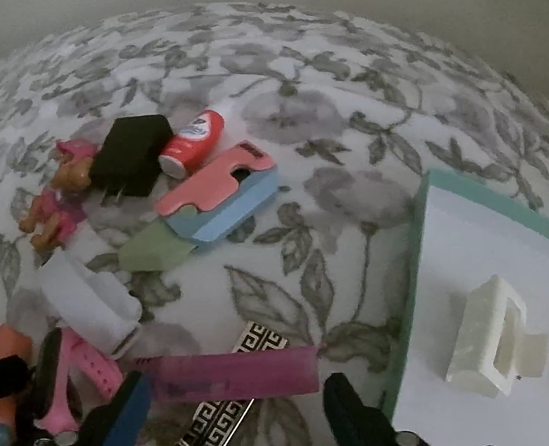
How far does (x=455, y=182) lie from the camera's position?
162 millimetres

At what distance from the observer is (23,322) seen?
0.145 meters

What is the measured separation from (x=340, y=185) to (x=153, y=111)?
16.4 cm

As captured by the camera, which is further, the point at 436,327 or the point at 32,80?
the point at 32,80

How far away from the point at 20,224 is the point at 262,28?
12.90 inches

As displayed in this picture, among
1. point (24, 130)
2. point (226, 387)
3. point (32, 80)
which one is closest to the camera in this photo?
point (226, 387)

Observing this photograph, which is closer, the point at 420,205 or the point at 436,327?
the point at 436,327

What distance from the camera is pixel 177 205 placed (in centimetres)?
16.4

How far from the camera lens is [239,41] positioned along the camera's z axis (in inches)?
12.14

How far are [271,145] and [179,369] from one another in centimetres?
15.4

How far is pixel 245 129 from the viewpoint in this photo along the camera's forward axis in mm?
223

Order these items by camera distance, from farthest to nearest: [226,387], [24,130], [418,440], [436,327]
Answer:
1. [24,130]
2. [436,327]
3. [226,387]
4. [418,440]

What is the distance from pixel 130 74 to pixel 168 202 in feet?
0.645

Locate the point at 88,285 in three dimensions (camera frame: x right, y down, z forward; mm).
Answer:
(-79, 24, 117)

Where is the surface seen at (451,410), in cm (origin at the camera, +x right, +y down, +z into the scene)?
(9.3, 8.5, 11.9)

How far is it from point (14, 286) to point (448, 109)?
14.66 inches

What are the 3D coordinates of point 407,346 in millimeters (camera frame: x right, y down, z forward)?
(55, 47, 113)

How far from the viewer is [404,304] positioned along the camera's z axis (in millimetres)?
152

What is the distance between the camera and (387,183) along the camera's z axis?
195 mm

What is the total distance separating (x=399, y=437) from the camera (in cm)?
6.5

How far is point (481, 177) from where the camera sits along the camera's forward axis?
20.4 cm

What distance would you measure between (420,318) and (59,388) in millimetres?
176

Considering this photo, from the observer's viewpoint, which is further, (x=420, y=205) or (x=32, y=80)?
(x=32, y=80)
